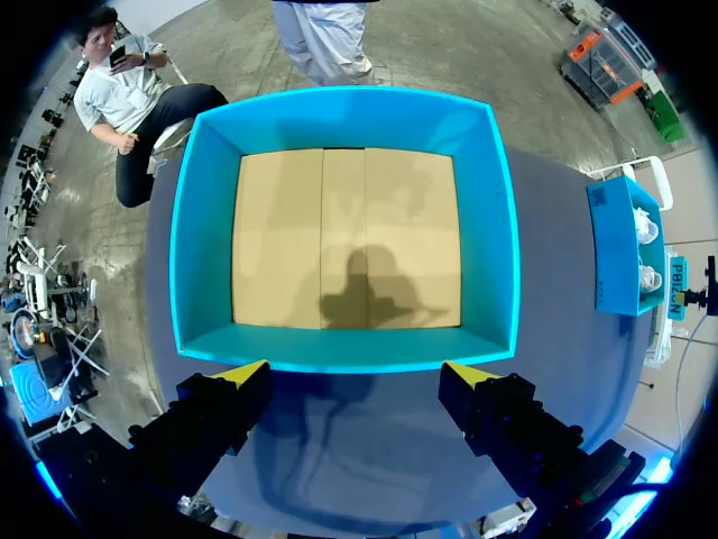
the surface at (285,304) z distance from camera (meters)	0.34
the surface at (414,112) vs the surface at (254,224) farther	surface at (254,224)
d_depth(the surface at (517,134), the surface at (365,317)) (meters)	0.79
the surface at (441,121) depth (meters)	0.25
